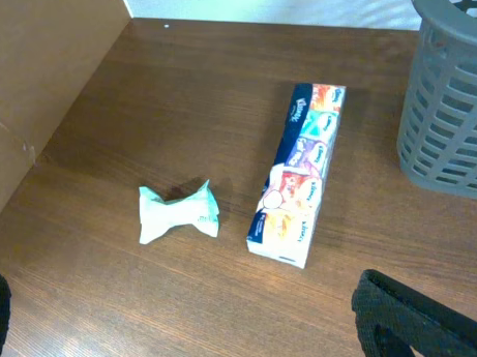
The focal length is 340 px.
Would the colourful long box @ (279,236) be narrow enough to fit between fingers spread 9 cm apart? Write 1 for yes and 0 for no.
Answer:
1
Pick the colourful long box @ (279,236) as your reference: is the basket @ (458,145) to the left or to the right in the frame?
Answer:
Right
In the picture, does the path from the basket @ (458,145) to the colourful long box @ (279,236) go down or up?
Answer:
Down
